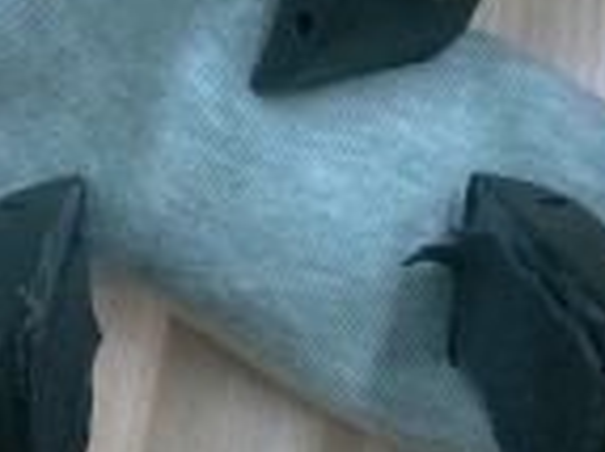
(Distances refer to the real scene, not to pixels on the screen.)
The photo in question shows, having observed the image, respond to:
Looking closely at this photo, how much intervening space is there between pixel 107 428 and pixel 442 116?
0.060m

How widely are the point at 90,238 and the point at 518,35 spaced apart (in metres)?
0.072

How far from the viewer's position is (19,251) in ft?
0.266

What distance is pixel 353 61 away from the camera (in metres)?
0.096

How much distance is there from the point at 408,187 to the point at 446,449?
0.101 ft

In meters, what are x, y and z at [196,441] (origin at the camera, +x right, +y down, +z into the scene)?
(-0.014, 0.029, 0.121)

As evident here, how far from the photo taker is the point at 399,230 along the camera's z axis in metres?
0.101

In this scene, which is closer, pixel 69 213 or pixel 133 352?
pixel 69 213

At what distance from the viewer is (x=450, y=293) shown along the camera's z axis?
10.2cm

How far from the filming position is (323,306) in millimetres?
101

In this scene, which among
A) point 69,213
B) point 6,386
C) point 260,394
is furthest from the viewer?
point 260,394

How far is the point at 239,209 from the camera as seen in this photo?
0.106m

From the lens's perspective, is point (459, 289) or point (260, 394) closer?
point (459, 289)

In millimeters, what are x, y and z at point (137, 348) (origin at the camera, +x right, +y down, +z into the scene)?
(-23, 17, 123)

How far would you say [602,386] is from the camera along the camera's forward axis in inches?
2.93

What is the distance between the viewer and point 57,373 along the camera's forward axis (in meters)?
0.079

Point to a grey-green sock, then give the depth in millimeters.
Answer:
(247, 209), 106 millimeters
